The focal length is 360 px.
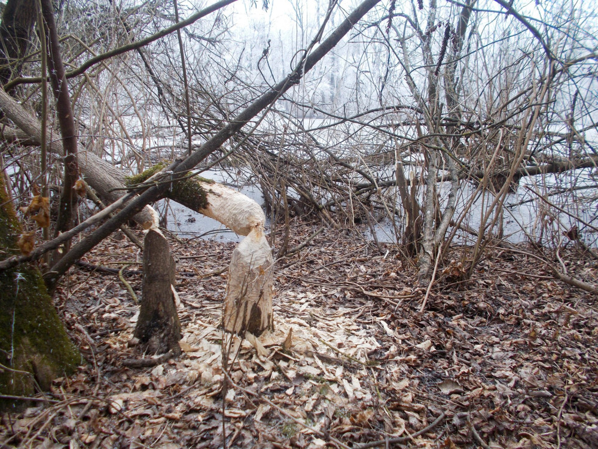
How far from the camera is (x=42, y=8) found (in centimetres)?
204

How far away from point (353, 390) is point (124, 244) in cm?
408

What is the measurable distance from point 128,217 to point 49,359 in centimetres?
86

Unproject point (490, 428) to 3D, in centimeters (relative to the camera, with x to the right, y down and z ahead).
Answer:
(97, 103, 185)

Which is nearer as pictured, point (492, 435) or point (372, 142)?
point (492, 435)

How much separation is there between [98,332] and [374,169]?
16.8 ft

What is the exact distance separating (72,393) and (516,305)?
3.32m

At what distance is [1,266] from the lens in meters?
1.77

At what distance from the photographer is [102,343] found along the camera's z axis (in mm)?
2363

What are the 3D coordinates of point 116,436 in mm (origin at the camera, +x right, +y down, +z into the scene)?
(-852, 990, 1706)

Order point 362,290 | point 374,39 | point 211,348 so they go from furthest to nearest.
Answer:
point 374,39 → point 362,290 → point 211,348

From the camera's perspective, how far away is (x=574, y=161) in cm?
429

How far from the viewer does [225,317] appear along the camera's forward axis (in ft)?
7.80

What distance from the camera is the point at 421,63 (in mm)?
5328

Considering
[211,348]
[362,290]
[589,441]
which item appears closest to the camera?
[589,441]

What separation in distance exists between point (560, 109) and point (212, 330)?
14.5ft

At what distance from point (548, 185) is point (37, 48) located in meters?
6.61

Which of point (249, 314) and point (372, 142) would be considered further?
point (372, 142)

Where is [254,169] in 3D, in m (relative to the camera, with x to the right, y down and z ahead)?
(-0.64, -0.79, 5.20)

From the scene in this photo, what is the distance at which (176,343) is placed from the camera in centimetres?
230

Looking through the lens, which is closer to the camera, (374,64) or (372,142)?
(374,64)

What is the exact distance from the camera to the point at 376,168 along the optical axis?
6387 mm

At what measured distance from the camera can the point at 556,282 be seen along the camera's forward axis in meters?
3.58
